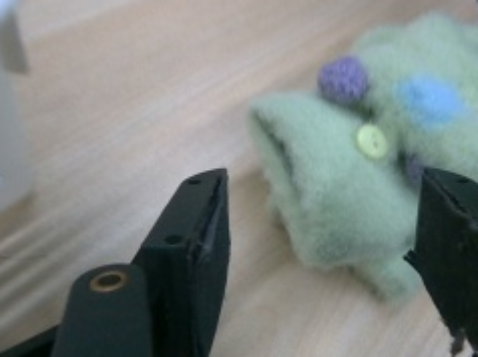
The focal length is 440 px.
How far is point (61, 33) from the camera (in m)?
0.160
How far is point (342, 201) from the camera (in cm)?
12.5
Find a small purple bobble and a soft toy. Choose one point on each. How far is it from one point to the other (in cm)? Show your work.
Small purple bobble: pixel (342, 77), depth ≈ 13.7 cm
Soft toy: pixel (420, 105), depth ≈ 13.5 cm
Gap across the image ≈ 2.6 cm
Depth gap = 13.7 - 13.5 = 0.2 cm
Total distance = √(gap across the image² + depth gap²) = √(2.6² + 0.2²) = 2.6 cm
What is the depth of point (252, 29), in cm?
19.6
